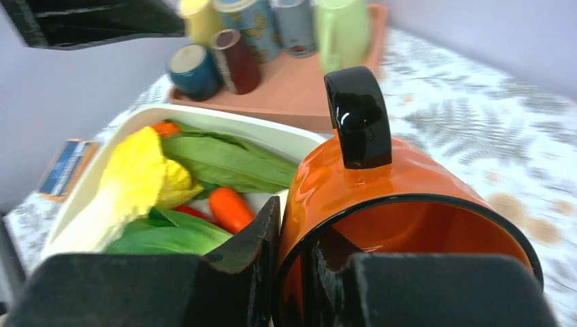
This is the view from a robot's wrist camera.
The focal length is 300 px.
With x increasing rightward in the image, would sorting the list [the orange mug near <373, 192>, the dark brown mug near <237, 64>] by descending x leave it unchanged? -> yes
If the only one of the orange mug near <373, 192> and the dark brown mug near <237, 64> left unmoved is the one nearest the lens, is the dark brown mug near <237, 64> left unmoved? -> no
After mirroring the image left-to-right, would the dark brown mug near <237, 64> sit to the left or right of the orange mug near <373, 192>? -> right
